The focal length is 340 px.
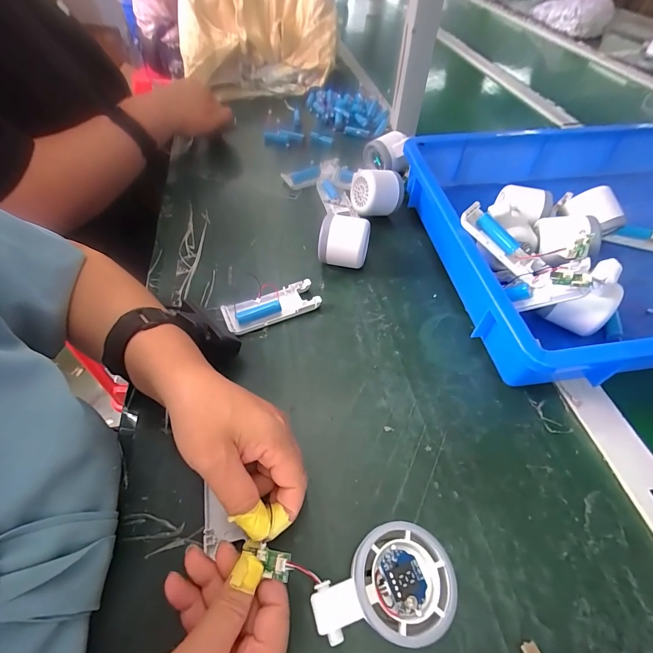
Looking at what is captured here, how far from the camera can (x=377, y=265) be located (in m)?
0.426

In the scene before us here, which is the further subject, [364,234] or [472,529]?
[364,234]

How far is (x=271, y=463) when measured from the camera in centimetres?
22.3

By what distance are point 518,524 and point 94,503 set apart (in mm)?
307

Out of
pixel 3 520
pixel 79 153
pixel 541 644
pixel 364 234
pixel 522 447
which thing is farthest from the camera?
pixel 79 153

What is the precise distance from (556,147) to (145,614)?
69.6 centimetres

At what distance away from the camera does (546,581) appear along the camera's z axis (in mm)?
237

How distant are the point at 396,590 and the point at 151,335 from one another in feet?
0.783

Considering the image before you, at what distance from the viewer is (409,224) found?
471 mm

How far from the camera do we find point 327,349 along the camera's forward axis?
13.83 inches

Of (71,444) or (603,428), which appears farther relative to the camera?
(603,428)

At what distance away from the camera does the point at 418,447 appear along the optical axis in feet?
0.962

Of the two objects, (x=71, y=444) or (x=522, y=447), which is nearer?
(x=71, y=444)

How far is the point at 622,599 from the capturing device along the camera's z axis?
23.1 centimetres

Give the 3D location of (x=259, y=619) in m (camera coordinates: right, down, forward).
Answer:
(-0.039, 0.171, 0.196)

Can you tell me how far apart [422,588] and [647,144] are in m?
0.687

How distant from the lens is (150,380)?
0.798ft

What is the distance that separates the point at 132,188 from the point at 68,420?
401 mm

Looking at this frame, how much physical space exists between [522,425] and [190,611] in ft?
0.959

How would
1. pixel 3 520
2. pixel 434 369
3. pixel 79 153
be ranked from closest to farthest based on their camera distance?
pixel 3 520 < pixel 434 369 < pixel 79 153

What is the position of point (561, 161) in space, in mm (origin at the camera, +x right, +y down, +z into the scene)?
(351, -247, 503)

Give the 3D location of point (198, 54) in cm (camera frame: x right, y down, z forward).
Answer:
(-26.4, -56.2, 69.3)

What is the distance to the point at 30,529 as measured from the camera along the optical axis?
19.0cm
